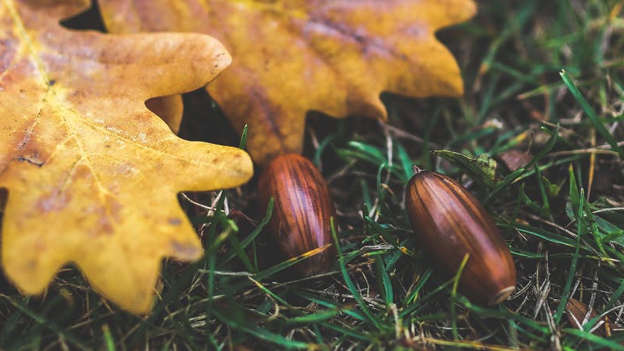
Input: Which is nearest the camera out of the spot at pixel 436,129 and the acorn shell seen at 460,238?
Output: the acorn shell seen at 460,238
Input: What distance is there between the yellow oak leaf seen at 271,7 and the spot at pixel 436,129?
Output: ~5.0 centimeters
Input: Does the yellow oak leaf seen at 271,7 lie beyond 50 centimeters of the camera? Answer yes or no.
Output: no
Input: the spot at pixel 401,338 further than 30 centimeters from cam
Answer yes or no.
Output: no
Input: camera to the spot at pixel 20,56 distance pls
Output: ~20.9 centimeters
